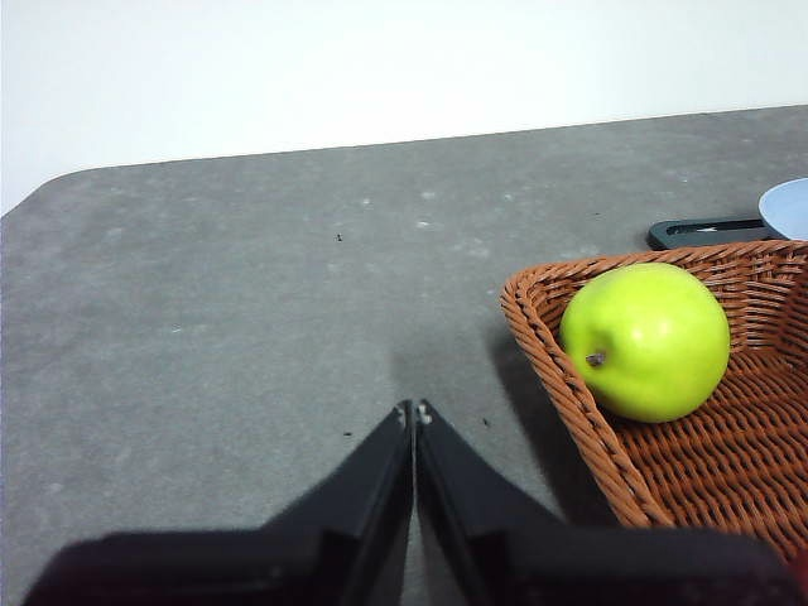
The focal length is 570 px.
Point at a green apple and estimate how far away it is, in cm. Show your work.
Pixel: (644, 335)
Endpoints: (606, 271), (694, 408)
Apparent size = √((694 - 606)² + (408 - 271)²) = 163 px
Real size ≈ 7.2 cm
Depth = focal length × real size / apparent size = 570 × 7.2 / 163 = 25.2 cm
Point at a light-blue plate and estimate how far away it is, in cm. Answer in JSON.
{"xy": [784, 205], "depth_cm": 46.9}
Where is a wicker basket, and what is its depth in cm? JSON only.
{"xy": [725, 467], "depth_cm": 25.4}
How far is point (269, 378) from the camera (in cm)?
34.6
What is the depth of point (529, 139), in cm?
73.1
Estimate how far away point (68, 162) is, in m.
0.700
